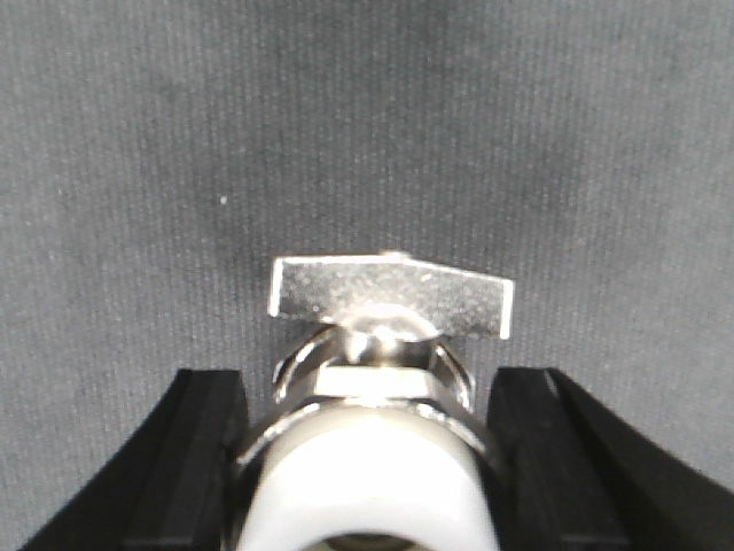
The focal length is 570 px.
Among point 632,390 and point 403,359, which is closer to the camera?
point 403,359

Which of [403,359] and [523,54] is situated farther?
[523,54]

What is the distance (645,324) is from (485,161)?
71mm

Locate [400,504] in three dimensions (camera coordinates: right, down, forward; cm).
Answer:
(0.5, 3.5, 8.1)

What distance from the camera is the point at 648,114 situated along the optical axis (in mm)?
160

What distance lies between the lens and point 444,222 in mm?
170

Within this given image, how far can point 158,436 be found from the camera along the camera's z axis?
0.284 feet

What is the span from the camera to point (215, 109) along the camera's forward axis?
16.0cm

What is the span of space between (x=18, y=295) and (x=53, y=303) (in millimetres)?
10

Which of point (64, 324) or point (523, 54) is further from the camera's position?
point (64, 324)

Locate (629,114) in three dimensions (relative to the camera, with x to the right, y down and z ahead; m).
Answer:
(0.073, -0.040, 0.160)

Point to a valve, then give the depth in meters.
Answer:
(374, 344), 0.114 meters

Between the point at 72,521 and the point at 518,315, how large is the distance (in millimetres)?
135

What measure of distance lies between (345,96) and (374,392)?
93 millimetres

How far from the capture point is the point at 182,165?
0.166 metres

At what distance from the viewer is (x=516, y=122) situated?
0.530 feet

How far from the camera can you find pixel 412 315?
11.8 centimetres

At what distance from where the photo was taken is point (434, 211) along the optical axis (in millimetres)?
169
